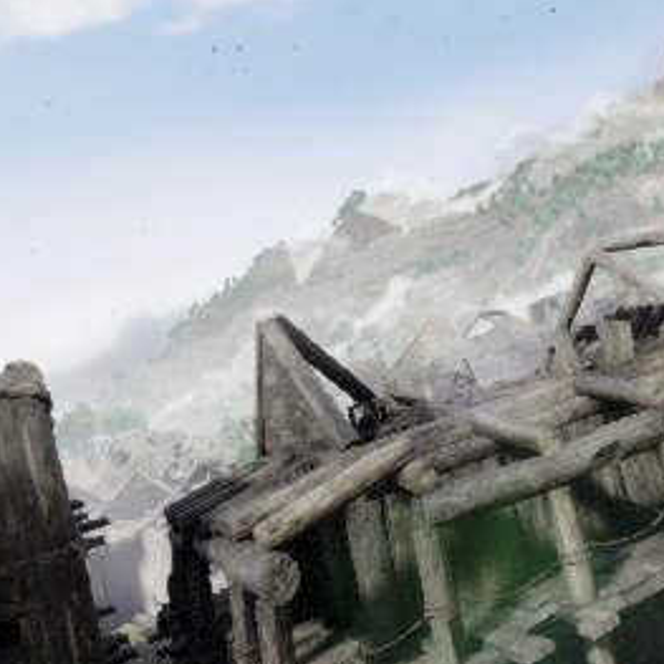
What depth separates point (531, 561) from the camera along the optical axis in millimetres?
14527

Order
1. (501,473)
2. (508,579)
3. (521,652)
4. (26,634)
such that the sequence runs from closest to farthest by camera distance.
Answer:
(521,652) → (501,473) → (26,634) → (508,579)

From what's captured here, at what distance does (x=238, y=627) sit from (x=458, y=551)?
146 inches

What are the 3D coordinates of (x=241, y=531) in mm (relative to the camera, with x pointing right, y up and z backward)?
(-1297, -3115, -13854)

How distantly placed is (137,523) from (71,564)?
4850cm

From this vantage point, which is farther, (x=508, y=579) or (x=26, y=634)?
(x=508, y=579)

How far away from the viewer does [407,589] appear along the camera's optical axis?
14.0 metres

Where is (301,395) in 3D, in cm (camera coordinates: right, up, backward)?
(-45, -118, -1659)

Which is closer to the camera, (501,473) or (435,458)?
(501,473)

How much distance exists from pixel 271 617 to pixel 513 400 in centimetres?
605

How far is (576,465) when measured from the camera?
1258 centimetres

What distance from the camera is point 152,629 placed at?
48192 millimetres

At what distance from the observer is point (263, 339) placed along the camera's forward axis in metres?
19.0

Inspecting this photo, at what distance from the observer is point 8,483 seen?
1360 cm

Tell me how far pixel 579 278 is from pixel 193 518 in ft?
39.1

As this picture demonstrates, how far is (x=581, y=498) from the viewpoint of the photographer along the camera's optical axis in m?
14.9

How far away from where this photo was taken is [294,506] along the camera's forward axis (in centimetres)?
1187

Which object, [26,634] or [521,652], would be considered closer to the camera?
[521,652]

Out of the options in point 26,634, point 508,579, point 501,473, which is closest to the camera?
point 501,473

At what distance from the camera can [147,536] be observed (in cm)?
5496

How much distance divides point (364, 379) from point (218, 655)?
60855mm

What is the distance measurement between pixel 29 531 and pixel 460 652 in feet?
22.1

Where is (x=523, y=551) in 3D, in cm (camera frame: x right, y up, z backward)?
(349, -385, -1444)
